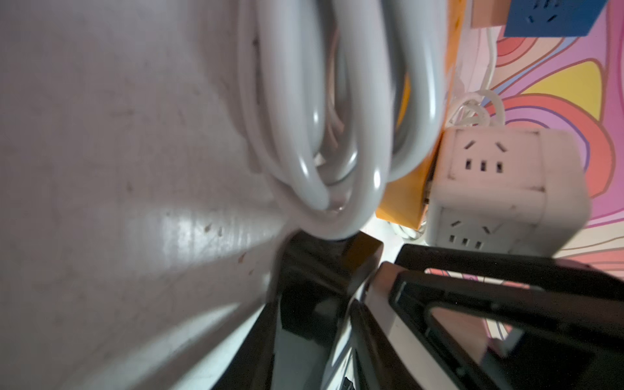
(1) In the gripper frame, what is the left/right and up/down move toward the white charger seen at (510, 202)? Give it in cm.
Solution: Move the gripper 8.8 centimetres to the right and 4.0 centimetres up.
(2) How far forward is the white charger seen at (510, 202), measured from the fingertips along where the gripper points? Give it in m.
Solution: Something like 0.022 metres.
